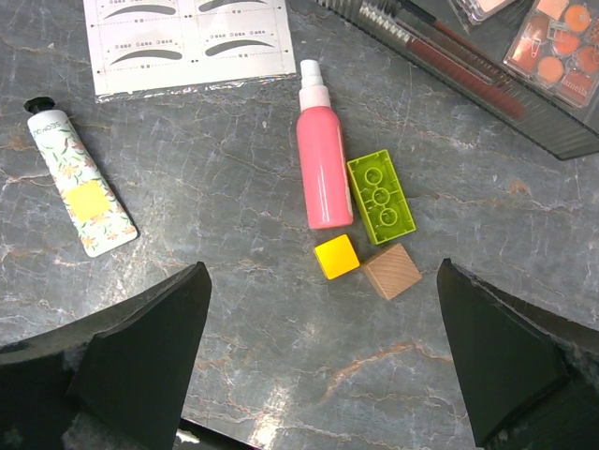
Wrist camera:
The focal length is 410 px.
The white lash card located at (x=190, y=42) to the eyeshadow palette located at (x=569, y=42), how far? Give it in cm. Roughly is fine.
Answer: 28 centimetres
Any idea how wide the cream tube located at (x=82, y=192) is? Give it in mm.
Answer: 29 millimetres
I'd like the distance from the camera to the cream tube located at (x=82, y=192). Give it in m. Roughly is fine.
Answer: 0.28 metres
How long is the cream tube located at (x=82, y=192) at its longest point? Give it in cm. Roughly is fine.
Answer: 11 centimetres
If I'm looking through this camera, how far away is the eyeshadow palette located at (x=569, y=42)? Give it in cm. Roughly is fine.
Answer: 28 centimetres
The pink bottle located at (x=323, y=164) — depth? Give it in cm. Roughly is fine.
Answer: 28 centimetres
